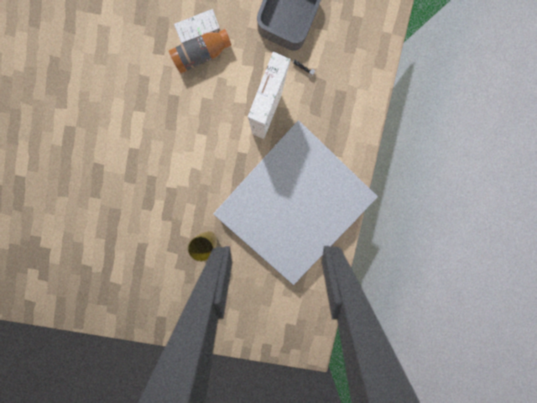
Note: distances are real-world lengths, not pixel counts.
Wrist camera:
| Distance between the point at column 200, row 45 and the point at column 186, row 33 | 60 mm |
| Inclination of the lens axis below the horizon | 83 deg |
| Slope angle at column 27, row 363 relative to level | 90 deg |
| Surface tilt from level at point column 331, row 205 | 0 deg |
